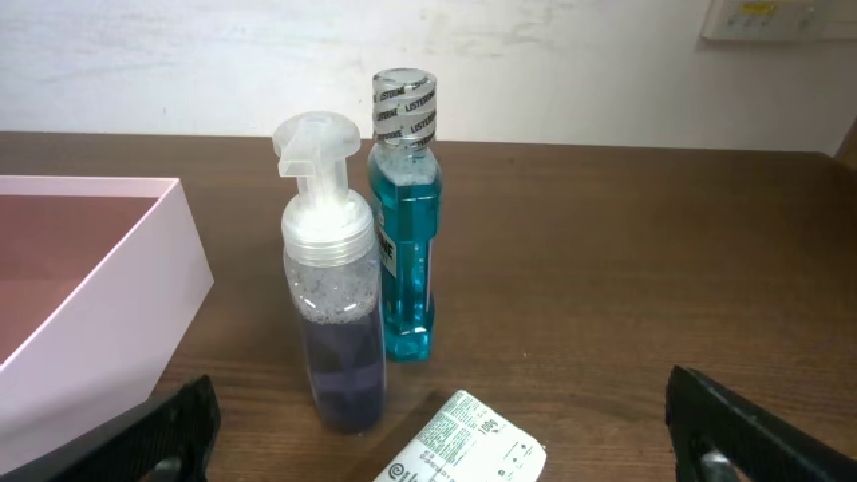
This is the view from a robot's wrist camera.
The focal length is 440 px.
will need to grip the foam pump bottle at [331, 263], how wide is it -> 1.6in.
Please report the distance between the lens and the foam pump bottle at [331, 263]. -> 7.3in.
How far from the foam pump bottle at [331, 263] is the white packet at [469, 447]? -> 4.4in.
